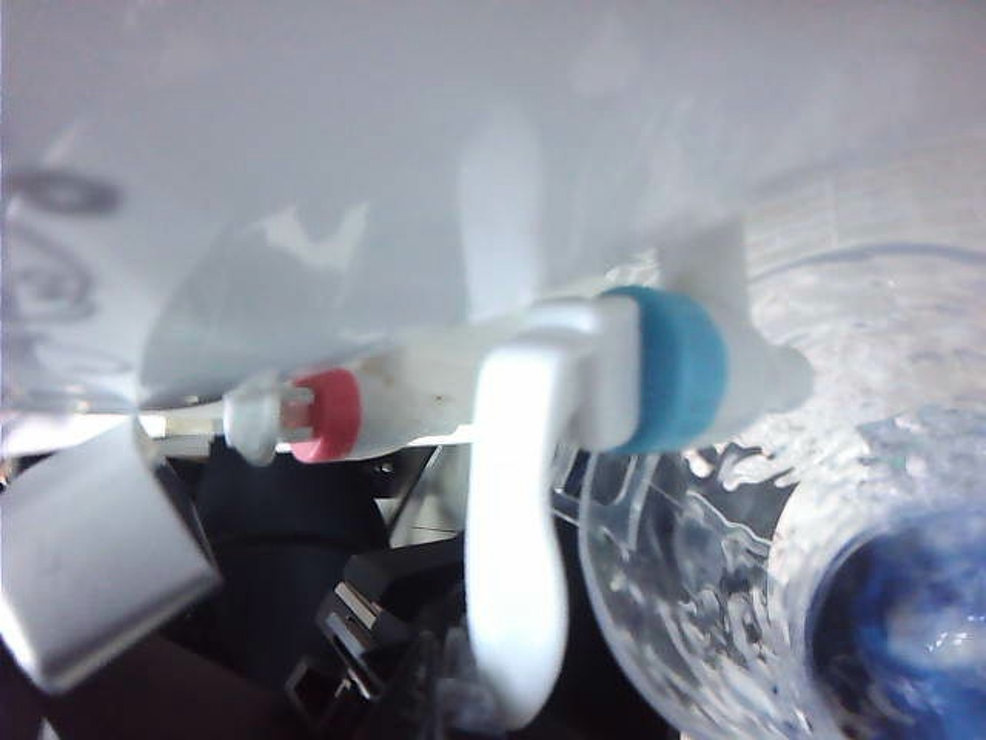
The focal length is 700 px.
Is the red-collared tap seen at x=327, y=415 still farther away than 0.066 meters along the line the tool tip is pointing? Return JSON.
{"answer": true}
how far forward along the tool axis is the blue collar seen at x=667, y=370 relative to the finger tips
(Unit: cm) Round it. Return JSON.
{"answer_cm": 2}
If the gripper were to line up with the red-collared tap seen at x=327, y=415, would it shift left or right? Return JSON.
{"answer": "left"}
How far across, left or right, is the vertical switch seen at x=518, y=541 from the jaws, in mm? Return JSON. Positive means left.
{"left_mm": -11}
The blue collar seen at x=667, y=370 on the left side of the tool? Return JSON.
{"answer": false}
